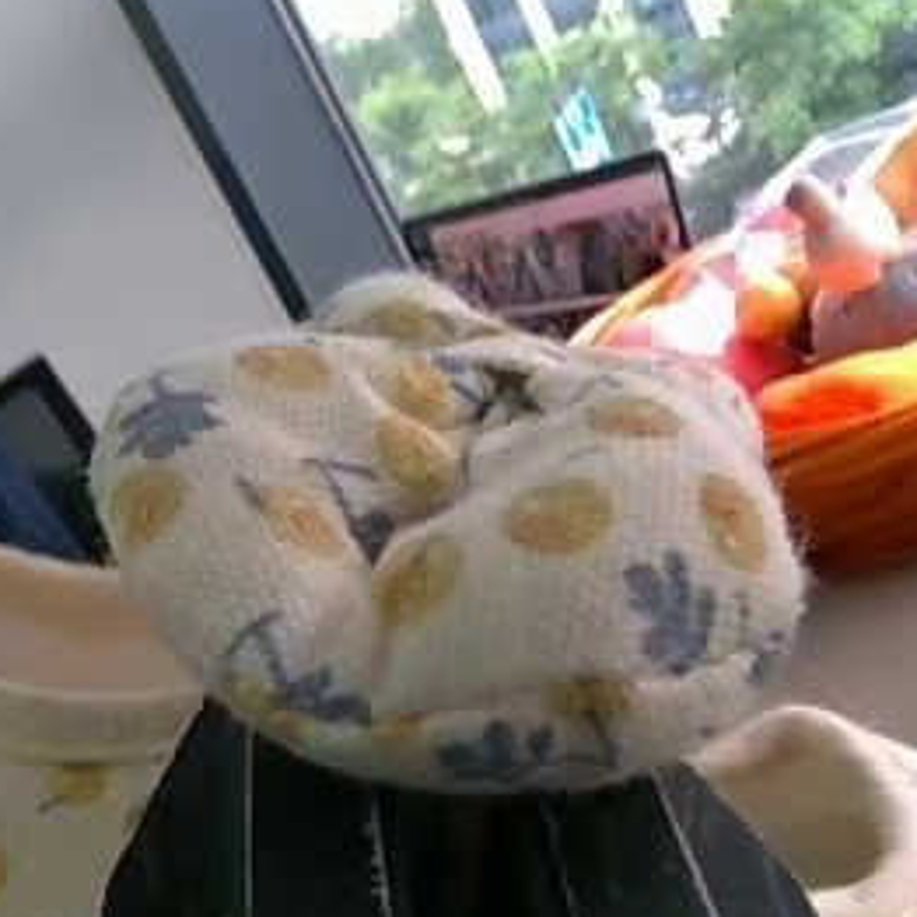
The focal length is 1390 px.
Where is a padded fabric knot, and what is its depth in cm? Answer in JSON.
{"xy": [467, 554], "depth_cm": 6.8}
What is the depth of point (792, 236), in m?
0.520
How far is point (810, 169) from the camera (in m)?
0.535
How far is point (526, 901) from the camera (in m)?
0.068
